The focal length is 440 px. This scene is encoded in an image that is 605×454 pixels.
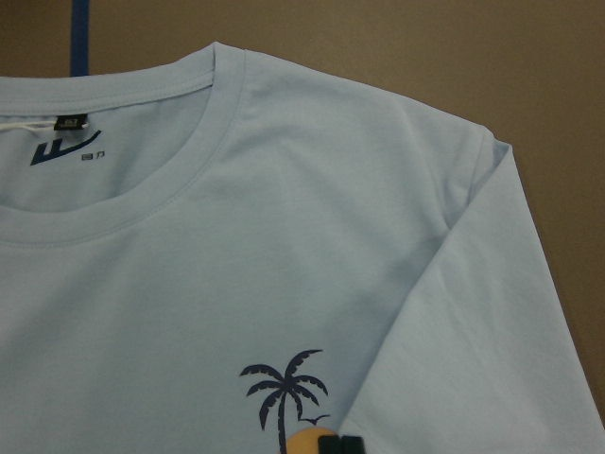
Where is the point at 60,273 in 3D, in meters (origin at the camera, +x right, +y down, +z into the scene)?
(-0.120, 0.024, 0.216)

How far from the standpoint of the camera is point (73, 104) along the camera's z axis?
0.24 metres

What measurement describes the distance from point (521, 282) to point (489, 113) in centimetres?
10.5

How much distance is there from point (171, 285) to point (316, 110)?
128 millimetres

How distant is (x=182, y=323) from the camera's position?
0.21m

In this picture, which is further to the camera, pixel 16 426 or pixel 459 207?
pixel 459 207

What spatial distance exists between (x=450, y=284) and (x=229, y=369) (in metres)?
0.12

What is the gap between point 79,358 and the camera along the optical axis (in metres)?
0.20

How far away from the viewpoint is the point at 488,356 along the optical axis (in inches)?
8.77

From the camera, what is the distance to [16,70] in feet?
0.82

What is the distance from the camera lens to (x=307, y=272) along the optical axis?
0.23 metres

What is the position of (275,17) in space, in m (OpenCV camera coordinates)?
(-0.018, -0.132, 0.277)

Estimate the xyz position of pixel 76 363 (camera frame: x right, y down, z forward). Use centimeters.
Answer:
(-10.6, 6.5, 20.4)

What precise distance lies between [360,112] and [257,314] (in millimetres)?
132

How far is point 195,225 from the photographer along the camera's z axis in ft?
0.76

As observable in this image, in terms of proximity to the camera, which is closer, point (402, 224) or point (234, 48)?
point (402, 224)

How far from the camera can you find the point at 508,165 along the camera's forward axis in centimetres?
25.8

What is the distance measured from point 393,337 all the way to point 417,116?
13.1 cm

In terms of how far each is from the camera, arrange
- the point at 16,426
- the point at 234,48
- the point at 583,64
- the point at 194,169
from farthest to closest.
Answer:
the point at 583,64 → the point at 234,48 → the point at 194,169 → the point at 16,426

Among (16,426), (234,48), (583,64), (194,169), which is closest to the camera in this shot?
(16,426)

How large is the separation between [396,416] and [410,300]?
5.7 centimetres

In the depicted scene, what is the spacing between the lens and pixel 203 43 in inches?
10.47

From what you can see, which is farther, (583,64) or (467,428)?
(583,64)
